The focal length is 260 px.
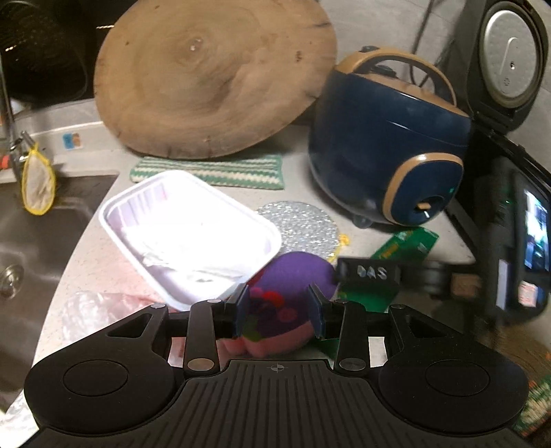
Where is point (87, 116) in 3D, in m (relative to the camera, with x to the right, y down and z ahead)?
(-0.374, -0.219, 0.374)

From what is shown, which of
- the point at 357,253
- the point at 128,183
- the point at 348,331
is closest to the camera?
the point at 348,331

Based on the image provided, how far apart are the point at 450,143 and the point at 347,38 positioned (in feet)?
0.871

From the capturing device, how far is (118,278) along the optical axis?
0.228 metres

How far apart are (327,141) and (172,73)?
0.824 ft

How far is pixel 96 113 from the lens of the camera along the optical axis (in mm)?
373

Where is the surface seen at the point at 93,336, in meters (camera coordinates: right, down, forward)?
(-0.059, 0.035, 0.062)

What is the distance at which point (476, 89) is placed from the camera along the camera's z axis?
0.968 ft

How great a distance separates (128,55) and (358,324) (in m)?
0.455

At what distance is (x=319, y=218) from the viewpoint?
31.1 cm

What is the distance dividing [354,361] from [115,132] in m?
0.456

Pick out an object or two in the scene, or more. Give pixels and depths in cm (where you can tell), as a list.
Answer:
- white tray (192, 231): 29.0 cm
- purple sponge (292, 293)

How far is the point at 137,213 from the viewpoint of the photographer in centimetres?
25.8

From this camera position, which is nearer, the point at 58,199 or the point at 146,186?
the point at 146,186

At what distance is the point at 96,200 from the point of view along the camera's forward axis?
0.338 meters

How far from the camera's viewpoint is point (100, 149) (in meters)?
0.411

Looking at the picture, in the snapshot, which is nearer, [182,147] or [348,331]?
[348,331]

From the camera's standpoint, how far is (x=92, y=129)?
0.387 metres
